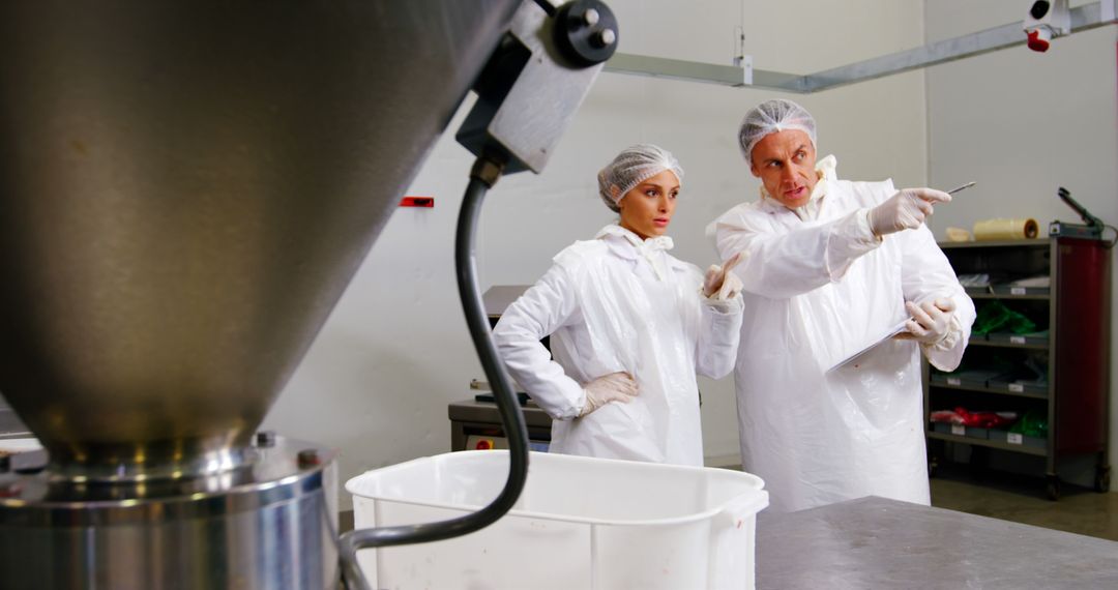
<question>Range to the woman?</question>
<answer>3.00 m.</answer>
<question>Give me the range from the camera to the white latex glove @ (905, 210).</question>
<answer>2.74 m.</answer>
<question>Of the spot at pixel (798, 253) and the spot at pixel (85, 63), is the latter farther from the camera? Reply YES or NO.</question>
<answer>NO.</answer>
